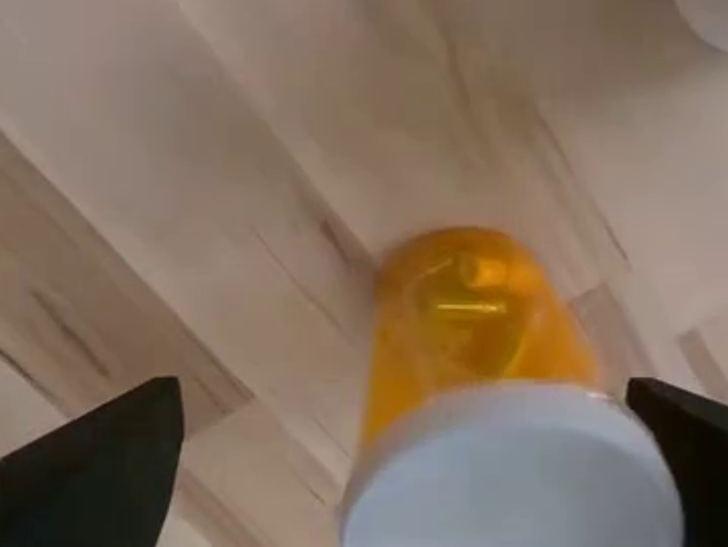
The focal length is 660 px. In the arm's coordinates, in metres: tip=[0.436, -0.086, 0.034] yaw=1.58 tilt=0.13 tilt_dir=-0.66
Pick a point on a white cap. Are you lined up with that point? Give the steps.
White cap: at (513, 507)
Going straight down, the gripper lands at: (411, 402)
Error right in the picture ≈ 0.012 m
Error up in the picture ≈ 0.004 m
Picture right, in the arm's axes = (cos(yaw), sin(yaw)) = (cos(1.58), sin(1.58)) = (-0.009, 1.000)
Picture up, in the arm's axes = (-sin(yaw), cos(yaw)) = (-1.000, -0.009)
Move = error right × picture right + error up × picture up = 0.012 × (-0.009, 1.000) + 0.004 × (-1.000, -0.009) = (-0.004, 0.012) m
Target = tip + move = (0.436, -0.086) + (-0.004, 0.012) = (0.432, -0.074) m
Distance to move = √((-0.004)² + 0.012²) = 0.013 m
Lined up (within 0.02 m)? 0.013 < 0.02, so yes
